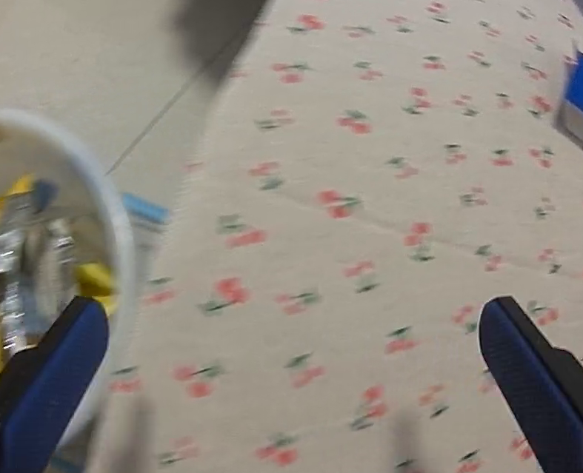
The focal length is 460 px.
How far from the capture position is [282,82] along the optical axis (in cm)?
22.2

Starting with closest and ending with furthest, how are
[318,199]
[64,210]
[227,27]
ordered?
[318,199] → [64,210] → [227,27]

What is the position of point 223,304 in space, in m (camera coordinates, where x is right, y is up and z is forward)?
(-0.028, -0.028, 0.184)

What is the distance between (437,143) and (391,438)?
0.144 meters

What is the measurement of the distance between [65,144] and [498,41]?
0.868 ft

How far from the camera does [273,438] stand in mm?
170

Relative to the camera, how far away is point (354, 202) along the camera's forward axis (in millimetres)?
206

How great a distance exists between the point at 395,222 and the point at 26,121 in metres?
0.192

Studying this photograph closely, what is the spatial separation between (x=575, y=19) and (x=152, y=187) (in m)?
0.474

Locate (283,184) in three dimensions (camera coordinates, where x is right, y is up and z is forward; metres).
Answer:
(-0.004, 0.023, 0.204)

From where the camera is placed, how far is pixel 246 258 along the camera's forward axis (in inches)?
7.54

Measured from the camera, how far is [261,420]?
0.171 metres

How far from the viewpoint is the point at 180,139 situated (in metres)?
0.549

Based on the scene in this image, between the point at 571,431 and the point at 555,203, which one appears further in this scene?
the point at 555,203

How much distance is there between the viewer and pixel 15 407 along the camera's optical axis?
67 mm

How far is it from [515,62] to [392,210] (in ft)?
0.469

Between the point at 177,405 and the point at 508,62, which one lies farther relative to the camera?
the point at 508,62

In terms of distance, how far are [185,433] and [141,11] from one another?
63.5 cm

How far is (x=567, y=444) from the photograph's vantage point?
0.067 m

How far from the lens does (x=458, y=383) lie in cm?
18.5

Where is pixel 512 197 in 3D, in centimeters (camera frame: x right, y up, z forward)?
(11.5, 1.8, 21.8)

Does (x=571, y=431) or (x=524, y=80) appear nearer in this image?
(x=571, y=431)

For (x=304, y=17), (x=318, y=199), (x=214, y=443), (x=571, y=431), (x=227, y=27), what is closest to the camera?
(x=571, y=431)
